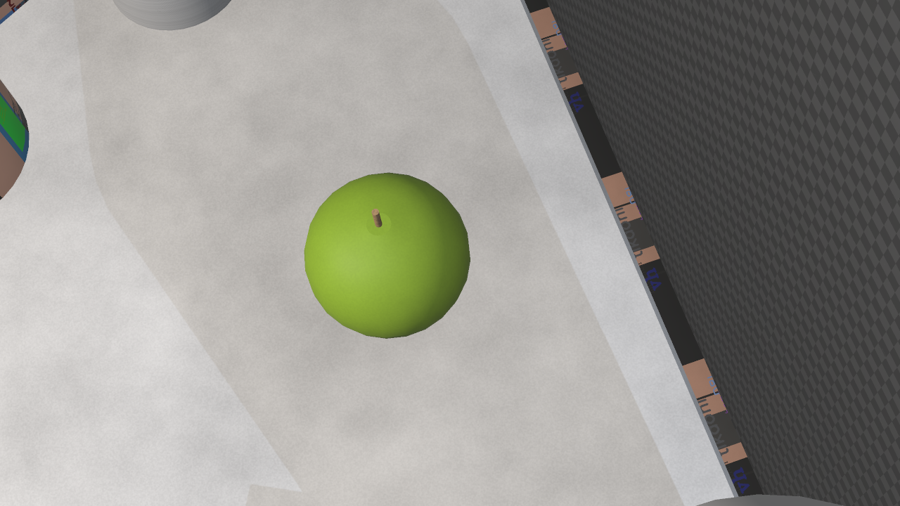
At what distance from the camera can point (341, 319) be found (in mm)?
472

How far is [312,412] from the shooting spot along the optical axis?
49.2 centimetres

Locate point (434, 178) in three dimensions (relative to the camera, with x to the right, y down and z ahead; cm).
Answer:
(-0.6, -3.0, 52.7)

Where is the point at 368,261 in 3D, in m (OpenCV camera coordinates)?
(-0.028, 0.003, 0.456)

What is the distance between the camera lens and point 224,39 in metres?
0.559

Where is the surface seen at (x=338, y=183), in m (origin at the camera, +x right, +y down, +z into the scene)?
(-0.045, -0.028, 0.529)

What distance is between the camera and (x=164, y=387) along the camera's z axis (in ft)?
1.640

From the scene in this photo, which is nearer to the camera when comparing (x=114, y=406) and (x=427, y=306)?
(x=427, y=306)

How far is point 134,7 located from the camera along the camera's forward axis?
55.1 cm

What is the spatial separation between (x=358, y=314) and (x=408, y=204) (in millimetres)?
43

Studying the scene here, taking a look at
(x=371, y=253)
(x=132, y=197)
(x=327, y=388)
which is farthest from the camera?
(x=132, y=197)

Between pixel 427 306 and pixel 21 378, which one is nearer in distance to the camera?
pixel 427 306

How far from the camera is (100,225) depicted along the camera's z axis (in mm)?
528

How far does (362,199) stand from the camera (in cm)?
46.5

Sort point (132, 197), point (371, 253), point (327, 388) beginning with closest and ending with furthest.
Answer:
point (371, 253) → point (327, 388) → point (132, 197)

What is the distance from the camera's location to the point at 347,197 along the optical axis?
1.536 ft

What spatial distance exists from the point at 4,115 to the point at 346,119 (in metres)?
0.134

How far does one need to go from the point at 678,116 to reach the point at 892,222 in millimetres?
369

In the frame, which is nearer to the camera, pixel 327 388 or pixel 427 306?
pixel 427 306

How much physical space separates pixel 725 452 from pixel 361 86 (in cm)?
79.7

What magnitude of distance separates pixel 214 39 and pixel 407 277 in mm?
166

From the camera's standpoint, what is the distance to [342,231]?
46.1 centimetres

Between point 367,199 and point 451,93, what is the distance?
0.095 metres
